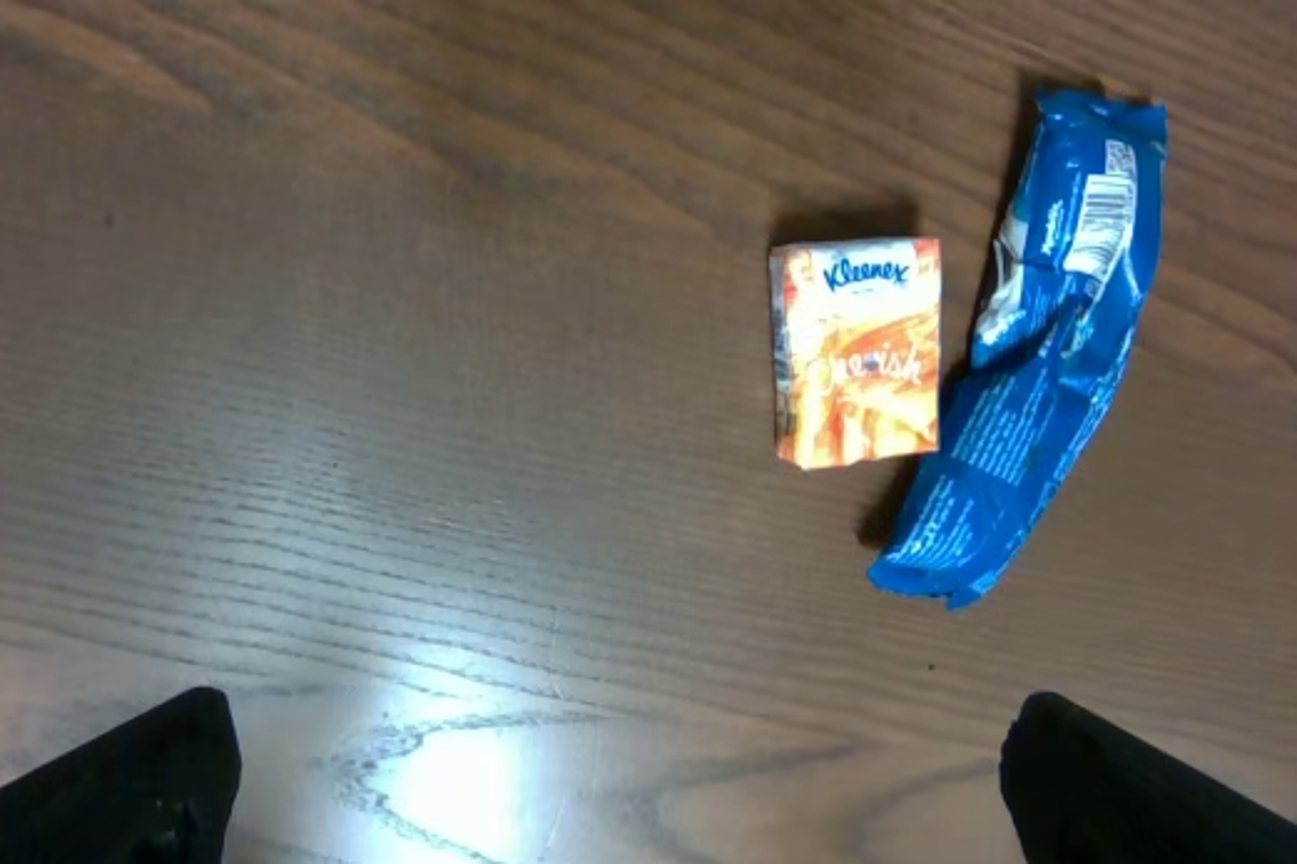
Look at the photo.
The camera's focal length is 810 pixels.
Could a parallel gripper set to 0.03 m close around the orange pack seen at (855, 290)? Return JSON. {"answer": false}
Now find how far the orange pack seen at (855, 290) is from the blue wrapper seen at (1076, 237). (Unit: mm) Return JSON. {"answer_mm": 81}
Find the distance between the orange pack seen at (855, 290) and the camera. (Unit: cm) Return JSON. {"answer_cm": 25.9}
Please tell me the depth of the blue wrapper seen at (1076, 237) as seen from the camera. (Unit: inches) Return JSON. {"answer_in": 10.6}
